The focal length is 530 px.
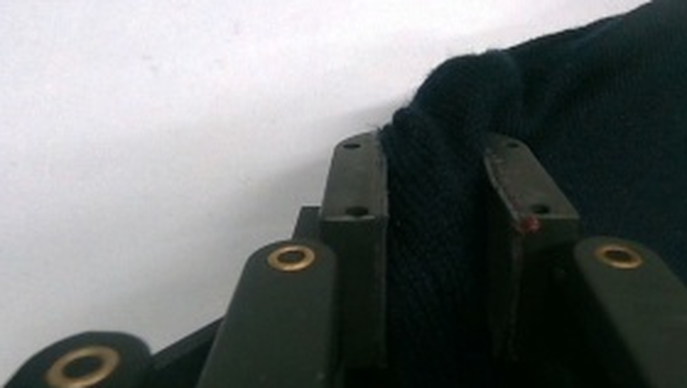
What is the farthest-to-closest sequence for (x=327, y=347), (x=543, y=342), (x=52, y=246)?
1. (x=52, y=246)
2. (x=543, y=342)
3. (x=327, y=347)

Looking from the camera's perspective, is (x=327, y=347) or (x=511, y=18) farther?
(x=511, y=18)

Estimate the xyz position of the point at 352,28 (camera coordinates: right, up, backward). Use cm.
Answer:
(0.3, 4.5, -14.9)

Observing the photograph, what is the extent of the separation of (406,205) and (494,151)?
0.021 metres

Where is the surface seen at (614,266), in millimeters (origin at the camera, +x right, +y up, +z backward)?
(37, -10, -69)

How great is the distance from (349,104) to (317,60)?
16 millimetres

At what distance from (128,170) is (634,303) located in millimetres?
103

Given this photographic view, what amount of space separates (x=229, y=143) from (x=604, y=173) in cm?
8.6

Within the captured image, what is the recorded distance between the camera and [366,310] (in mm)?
84

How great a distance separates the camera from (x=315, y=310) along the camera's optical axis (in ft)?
0.218

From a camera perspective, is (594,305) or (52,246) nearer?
(594,305)

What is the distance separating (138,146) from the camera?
0.124 meters

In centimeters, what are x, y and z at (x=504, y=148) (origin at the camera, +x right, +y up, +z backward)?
(3.1, 0.9, -10.2)

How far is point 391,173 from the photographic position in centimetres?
10.1

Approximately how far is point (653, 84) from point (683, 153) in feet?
0.060

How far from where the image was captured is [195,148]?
12.6 centimetres

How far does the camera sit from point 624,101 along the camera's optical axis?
0.121 meters

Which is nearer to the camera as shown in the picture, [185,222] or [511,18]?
[185,222]

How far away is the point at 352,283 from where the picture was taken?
0.083 m

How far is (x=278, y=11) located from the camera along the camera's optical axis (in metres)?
0.148

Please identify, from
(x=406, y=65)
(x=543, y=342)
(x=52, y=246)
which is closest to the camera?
(x=543, y=342)

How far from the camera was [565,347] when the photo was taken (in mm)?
71
